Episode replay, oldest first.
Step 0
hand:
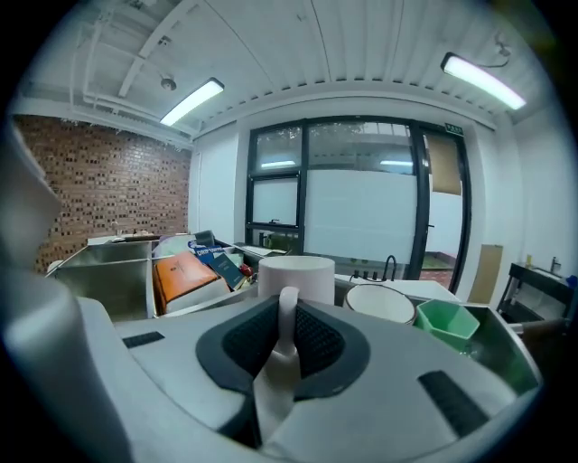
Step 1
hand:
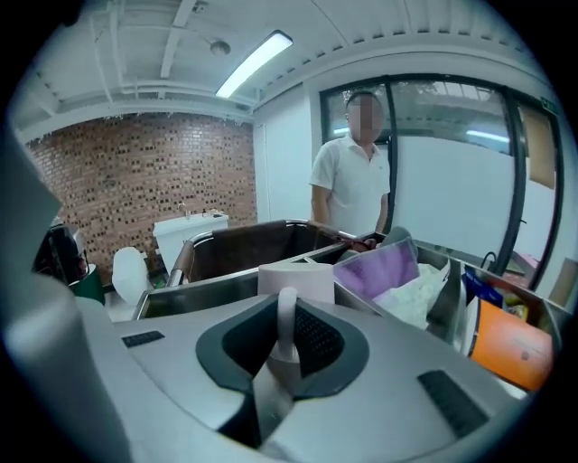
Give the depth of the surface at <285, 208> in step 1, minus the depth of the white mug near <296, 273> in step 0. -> 2.20m
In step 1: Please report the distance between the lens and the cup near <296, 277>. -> 0.11m
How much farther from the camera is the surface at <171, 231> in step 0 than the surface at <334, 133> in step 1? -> 0.51m
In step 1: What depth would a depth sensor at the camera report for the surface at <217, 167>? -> 2.13m
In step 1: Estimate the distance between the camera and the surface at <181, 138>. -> 1.59m
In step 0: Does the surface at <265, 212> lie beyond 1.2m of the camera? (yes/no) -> yes
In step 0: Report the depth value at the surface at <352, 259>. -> 1.83m
